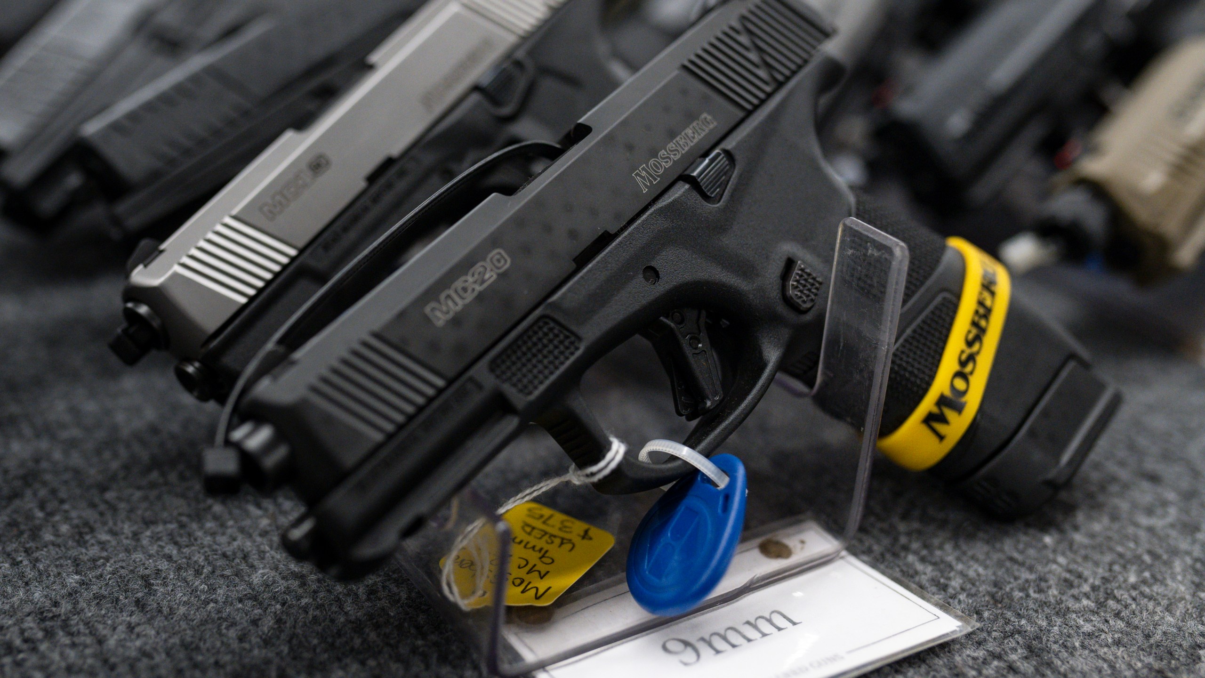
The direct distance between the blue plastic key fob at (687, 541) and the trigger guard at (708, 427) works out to 1 inch.
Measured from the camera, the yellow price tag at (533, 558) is 10 inches away.
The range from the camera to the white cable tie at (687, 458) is 10 inches.
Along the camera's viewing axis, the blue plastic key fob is 9 inches out.
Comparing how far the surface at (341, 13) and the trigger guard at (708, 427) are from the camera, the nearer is the trigger guard at (708, 427).
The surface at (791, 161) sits 11 inches from the camera.
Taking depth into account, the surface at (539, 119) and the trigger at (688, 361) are 4 inches apart.
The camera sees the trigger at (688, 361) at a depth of 10 inches.
